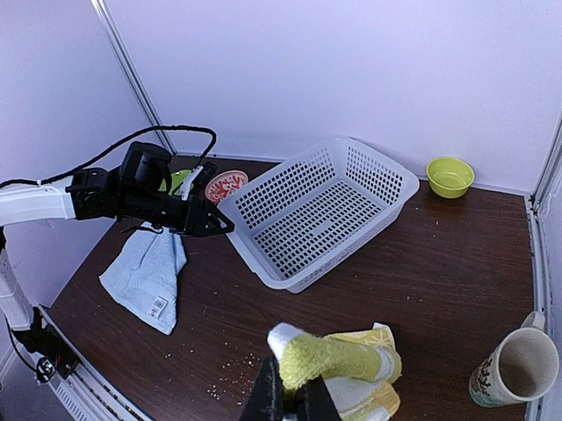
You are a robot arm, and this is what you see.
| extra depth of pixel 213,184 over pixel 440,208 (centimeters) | 15 |
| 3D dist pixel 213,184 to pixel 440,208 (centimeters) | 55 |
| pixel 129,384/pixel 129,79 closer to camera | pixel 129,384 |
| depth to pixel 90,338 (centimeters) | 55 |
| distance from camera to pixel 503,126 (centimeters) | 50 |
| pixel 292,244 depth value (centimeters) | 62 |
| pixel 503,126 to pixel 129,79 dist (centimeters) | 109 |
